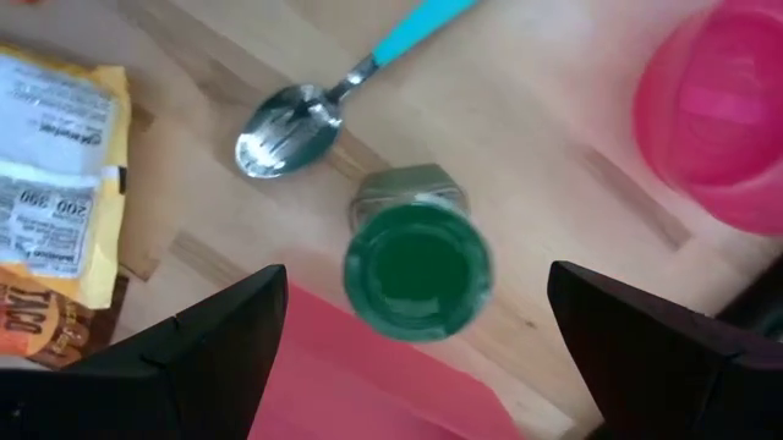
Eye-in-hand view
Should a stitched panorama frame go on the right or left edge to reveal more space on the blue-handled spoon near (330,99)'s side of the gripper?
left
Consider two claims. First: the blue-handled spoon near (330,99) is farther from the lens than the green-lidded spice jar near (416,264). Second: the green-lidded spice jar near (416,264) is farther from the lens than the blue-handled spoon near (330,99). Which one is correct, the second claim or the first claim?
the first claim
